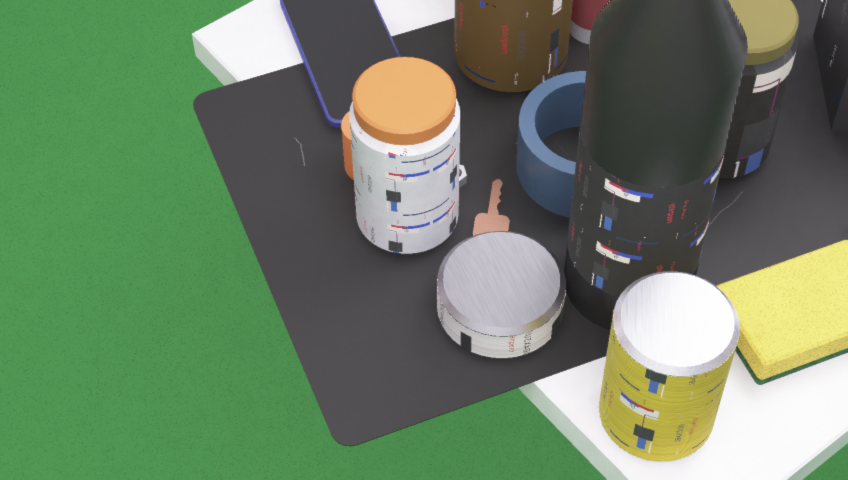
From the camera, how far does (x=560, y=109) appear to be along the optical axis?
1106 mm

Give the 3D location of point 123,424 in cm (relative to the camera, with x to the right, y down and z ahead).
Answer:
(-33.6, 20.6, 170.6)

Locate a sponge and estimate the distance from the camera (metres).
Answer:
[792, 313], 0.992 metres

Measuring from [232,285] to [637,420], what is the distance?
38.01 inches

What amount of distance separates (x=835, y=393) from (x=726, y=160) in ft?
0.606

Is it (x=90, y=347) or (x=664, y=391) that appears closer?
(x=664, y=391)

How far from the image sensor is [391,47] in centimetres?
116.5

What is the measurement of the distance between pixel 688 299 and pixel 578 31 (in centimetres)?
33.7

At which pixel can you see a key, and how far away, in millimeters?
(492,216), 1073 millimeters

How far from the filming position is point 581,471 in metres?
1.666

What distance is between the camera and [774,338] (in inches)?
38.61

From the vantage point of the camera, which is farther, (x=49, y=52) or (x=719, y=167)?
(x=49, y=52)

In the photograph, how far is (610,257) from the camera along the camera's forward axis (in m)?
0.957

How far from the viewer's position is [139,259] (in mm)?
1844

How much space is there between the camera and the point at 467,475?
1.664 meters

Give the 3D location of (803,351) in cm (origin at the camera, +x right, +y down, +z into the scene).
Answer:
(24.3, 7.1, 97.7)

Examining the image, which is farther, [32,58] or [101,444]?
[32,58]

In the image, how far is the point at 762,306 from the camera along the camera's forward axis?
0.996m

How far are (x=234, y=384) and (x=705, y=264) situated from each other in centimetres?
81.3
